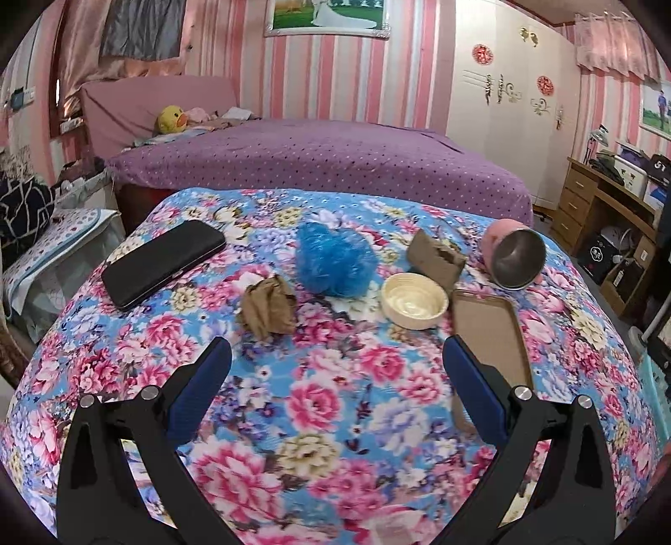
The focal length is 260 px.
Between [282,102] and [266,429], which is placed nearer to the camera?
[266,429]

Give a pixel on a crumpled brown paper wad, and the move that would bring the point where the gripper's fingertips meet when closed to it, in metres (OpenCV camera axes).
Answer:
[269,308], offset (-0.047, -0.005, 0.051)

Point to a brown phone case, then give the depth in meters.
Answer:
(491, 336), 0.198 meters

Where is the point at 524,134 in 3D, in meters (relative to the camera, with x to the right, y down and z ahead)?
(1.781, -1.248, 1.721)

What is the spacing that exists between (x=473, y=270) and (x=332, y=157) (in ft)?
2.41

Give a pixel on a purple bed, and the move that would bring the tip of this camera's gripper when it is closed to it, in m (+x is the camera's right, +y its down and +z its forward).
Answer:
(319, 155), offset (-0.056, -0.433, 0.739)

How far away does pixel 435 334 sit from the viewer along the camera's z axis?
20.3cm

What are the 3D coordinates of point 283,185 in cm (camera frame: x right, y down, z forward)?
(-19.1, -30.1, 91.3)

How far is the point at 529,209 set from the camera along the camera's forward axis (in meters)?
0.83

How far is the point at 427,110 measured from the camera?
7.470 feet

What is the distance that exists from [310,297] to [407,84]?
2817mm

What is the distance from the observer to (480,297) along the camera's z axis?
0.24 m

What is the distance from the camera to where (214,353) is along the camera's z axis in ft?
0.31

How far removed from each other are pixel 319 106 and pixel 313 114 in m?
0.11

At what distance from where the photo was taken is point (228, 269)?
0.818ft

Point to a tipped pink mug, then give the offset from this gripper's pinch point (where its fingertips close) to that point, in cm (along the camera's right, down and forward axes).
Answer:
[514, 258], offset (23.2, -4.6, 14.7)

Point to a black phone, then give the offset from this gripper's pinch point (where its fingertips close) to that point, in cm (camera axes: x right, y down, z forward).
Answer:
(164,262), offset (-18.0, -3.9, 10.0)

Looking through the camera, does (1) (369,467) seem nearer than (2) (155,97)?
Yes

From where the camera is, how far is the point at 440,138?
5.382ft

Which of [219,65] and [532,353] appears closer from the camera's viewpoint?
[532,353]

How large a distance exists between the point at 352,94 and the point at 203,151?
203.4 centimetres

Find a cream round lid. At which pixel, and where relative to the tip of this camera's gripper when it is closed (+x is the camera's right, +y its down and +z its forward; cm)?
(414, 300), offset (7.1, -0.5, 9.4)

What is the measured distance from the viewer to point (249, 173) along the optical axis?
2.926 ft
